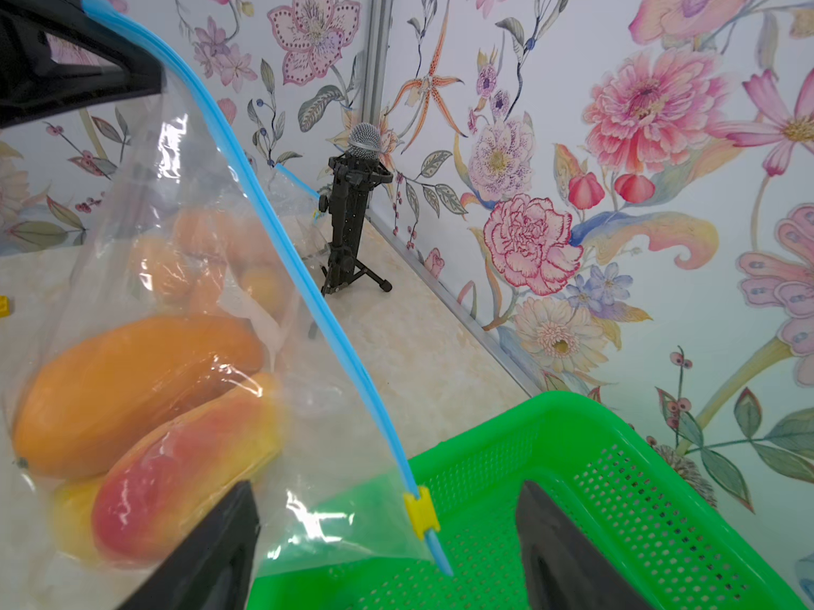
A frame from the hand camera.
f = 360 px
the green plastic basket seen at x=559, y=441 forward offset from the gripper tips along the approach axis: 22.3 centimeters.
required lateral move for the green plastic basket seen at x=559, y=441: Right.
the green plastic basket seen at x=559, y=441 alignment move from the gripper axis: 17.8 centimeters right, then 21.0 centimeters down.
